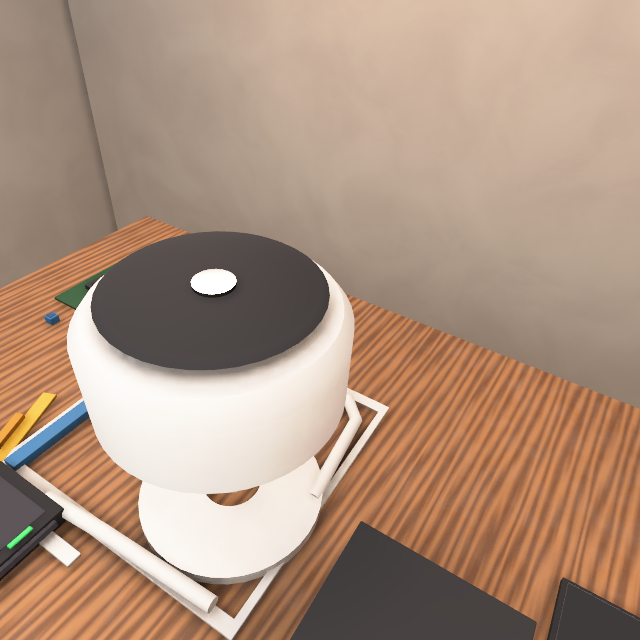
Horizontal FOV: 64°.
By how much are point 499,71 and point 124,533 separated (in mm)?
1539

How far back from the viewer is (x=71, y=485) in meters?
0.92

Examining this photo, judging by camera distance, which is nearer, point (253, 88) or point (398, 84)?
point (398, 84)

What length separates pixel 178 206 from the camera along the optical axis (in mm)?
2583

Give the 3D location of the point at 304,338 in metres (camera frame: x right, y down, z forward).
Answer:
(-0.018, 0.022, 0.597)

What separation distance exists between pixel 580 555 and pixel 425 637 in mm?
463

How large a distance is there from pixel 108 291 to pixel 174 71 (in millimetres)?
1877

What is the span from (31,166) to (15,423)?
1890mm

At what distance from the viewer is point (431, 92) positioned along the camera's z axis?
5.401 ft

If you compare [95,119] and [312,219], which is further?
[95,119]

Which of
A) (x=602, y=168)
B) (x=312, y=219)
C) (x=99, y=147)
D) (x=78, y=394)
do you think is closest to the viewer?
(x=78, y=394)

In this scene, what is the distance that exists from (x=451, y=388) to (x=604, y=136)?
0.91 meters

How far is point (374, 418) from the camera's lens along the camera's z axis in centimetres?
106.4

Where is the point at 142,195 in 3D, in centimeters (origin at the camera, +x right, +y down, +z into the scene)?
(-93.5, -65.6, 268.9)

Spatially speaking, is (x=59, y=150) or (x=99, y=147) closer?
(x=59, y=150)

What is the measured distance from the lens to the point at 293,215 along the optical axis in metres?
2.22

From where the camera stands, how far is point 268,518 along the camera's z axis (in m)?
0.85

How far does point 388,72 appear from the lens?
1.69m

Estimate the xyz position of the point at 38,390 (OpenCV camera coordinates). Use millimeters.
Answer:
(-599, 150, 1086)

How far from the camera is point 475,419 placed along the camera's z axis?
3.567 ft

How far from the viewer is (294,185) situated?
2.13 meters

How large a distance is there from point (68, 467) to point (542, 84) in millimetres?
1553

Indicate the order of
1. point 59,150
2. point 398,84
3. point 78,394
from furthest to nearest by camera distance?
point 59,150
point 398,84
point 78,394
